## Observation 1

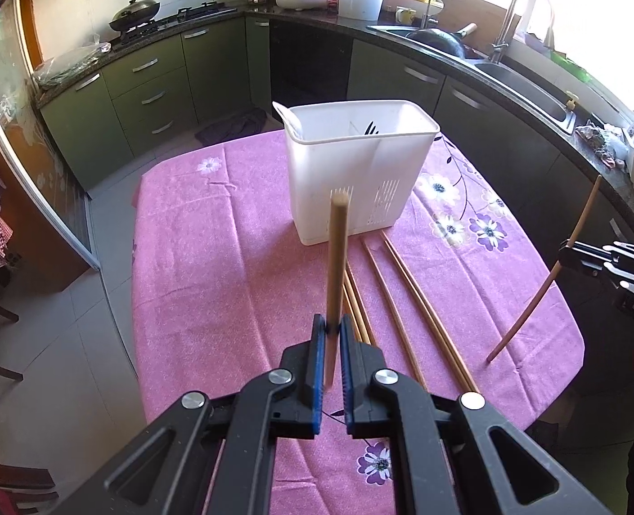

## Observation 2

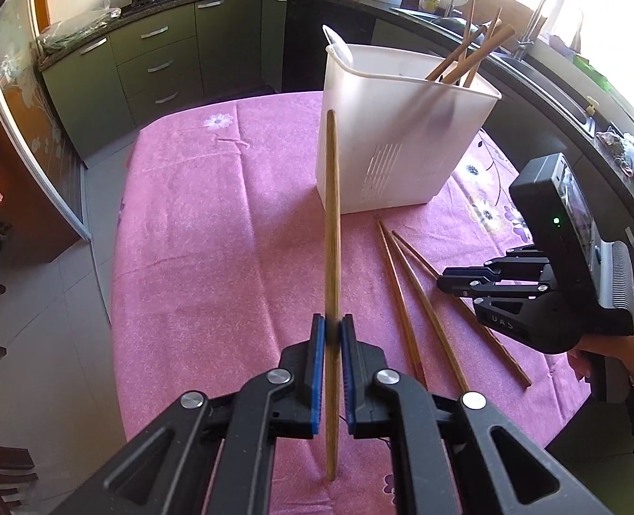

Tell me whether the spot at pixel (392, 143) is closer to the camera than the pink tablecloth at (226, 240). yes
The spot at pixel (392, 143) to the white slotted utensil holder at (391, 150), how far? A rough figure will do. 8 mm
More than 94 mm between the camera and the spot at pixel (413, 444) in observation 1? no
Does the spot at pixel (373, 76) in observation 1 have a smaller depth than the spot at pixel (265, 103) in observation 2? no
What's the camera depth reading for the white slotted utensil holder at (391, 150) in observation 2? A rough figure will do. 209 mm
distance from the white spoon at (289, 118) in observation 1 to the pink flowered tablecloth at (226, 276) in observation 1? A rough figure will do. 193 mm
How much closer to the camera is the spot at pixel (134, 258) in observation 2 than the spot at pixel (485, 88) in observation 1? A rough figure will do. 320 mm
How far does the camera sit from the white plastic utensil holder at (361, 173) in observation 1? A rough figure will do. 253 mm
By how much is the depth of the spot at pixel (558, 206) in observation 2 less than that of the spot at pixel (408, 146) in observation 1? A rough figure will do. 135 mm
